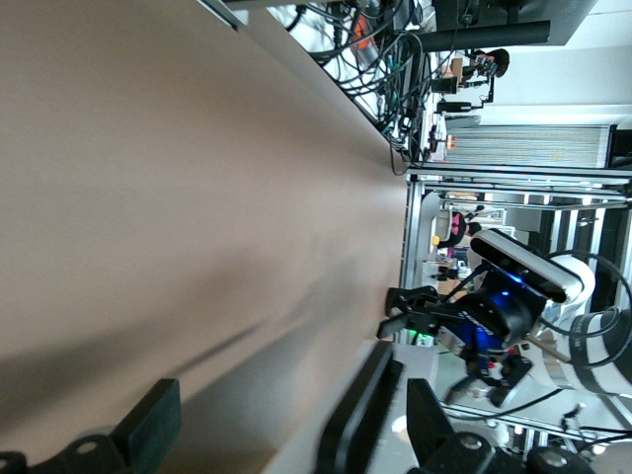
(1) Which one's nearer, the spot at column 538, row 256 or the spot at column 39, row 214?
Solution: spot at column 39, row 214
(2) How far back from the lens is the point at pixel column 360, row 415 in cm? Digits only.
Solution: 28.9
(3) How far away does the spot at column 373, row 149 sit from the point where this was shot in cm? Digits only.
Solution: 85.7
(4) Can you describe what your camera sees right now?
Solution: I see a lab-like room turned on its side, with a bare tan surface, black gripper fingers at the edge, another robot arm with a black gripper, a metal frame and a tangle of dark cables.
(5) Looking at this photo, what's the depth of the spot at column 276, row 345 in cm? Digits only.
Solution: 46.2
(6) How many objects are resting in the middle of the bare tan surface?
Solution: None.
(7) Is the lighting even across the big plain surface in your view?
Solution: No, part of it is bright while dark shadows fall across the rest.
